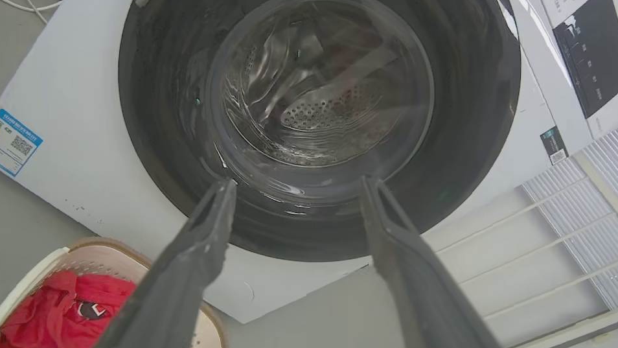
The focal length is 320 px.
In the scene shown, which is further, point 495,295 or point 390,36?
point 495,295

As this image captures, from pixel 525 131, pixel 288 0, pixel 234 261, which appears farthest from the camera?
pixel 234 261

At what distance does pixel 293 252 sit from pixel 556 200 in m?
1.69

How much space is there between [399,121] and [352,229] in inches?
7.14

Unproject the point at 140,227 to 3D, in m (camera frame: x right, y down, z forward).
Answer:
(-0.292, 0.093, 0.549)

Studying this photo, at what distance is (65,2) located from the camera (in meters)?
0.35

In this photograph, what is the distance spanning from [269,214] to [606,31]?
0.53 meters

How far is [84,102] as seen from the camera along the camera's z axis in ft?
1.38

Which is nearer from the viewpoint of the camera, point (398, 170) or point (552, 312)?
point (398, 170)

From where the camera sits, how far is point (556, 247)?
1.61 metres

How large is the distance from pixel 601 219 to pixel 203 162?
188.3cm

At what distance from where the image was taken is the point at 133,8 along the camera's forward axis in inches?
13.10

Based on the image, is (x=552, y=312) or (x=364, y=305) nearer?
(x=364, y=305)

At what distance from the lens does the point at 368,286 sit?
4.676 feet

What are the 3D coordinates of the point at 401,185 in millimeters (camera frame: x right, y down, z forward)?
(139, 17, 481)

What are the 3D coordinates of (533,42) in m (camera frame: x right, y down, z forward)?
(0.284, -0.166, 0.394)

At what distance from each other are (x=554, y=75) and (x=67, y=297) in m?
0.69

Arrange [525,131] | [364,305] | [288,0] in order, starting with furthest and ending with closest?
[364,305]
[525,131]
[288,0]

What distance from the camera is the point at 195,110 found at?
429 mm

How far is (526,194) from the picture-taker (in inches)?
66.25

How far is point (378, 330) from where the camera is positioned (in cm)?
127.7

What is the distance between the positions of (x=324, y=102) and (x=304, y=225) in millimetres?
196

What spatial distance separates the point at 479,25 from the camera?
0.35 metres
